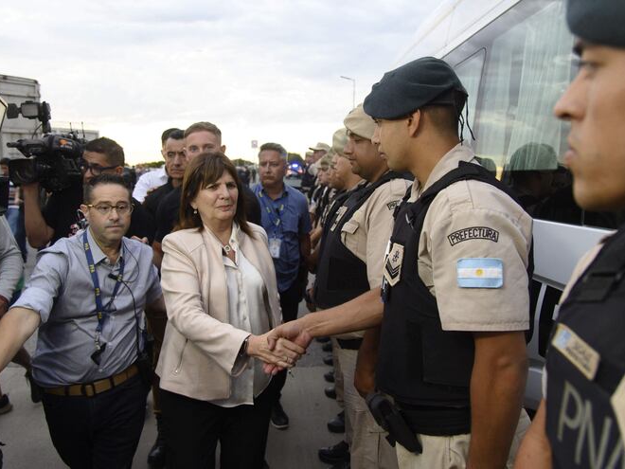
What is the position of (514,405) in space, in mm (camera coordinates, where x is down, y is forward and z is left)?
(493, 1466, -581)

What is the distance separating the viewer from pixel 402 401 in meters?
1.72

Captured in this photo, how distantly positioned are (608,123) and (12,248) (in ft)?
9.91

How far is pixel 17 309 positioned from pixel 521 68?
8.96ft

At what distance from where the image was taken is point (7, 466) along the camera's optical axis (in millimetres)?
3395

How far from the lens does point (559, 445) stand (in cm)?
88

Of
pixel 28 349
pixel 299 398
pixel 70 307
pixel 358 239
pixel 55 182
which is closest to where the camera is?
pixel 70 307

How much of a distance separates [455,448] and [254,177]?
32948 millimetres

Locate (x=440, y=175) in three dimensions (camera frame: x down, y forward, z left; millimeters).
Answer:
(-198, 1715, -433)

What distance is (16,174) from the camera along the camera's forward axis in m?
3.23

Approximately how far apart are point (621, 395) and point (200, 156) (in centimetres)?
225

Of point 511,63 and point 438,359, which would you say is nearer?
point 438,359

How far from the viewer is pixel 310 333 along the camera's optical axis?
7.22ft

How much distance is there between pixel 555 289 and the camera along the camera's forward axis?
7.21 ft

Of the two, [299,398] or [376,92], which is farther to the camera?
[299,398]

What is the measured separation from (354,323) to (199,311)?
0.68m

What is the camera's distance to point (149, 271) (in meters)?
2.69

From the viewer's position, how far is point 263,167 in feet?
14.9

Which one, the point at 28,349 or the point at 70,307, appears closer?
the point at 70,307

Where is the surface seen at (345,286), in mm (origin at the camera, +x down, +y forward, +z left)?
(296, 2877, -185)

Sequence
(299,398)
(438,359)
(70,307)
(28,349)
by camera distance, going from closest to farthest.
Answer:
(438,359)
(70,307)
(299,398)
(28,349)

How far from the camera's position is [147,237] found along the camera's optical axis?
3757mm

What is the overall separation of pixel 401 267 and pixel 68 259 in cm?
159
